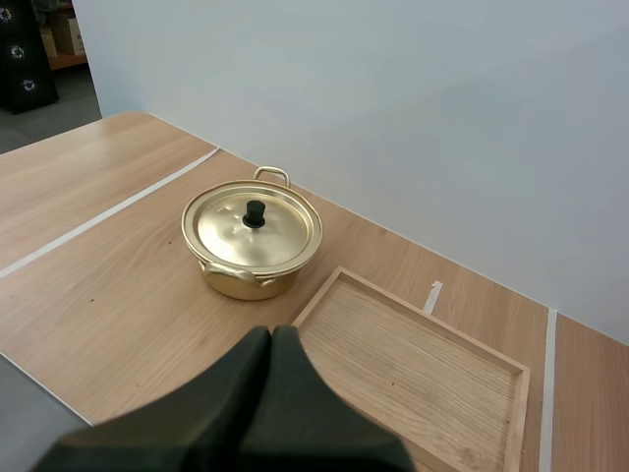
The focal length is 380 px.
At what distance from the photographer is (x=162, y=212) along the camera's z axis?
1.826 ft

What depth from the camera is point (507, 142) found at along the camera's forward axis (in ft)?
1.517

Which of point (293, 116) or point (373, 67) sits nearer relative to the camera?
point (373, 67)

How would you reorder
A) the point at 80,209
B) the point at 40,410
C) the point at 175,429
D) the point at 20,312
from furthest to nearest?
the point at 40,410
the point at 80,209
the point at 20,312
the point at 175,429

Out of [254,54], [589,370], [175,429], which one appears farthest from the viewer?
[254,54]

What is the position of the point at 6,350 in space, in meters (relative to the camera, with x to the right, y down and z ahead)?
(-0.306, 0.109, 0.372)

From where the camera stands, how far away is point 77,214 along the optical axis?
0.523 meters

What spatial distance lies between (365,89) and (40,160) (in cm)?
51.0

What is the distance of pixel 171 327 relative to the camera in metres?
0.424

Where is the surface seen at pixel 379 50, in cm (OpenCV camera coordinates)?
(7.9, -23.8, 47.6)

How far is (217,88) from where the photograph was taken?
636 millimetres

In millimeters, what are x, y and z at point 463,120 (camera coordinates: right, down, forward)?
(183, -149, 474)

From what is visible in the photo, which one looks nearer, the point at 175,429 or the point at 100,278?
the point at 175,429

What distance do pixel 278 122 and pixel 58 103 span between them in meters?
2.135

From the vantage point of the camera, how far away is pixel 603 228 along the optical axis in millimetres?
465

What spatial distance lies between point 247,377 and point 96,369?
0.371 meters

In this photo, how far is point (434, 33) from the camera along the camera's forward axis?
0.436 metres

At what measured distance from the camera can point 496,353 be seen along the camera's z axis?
17.68 inches

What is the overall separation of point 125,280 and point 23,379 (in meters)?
0.137

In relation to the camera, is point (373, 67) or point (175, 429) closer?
point (175, 429)

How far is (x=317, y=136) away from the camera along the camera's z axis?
59.2 centimetres

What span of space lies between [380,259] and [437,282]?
0.089 metres

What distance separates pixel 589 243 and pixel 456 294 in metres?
0.177
